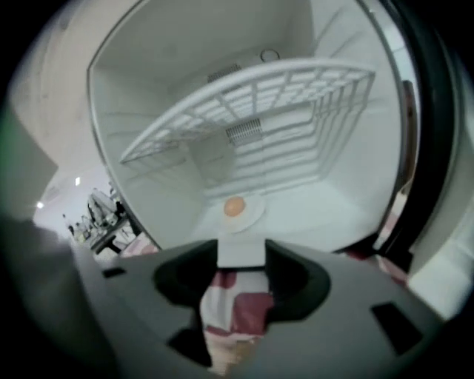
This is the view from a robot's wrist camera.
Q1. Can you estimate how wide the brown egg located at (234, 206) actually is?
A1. 0.056 meters

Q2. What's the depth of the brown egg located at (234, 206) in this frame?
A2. 0.262 meters

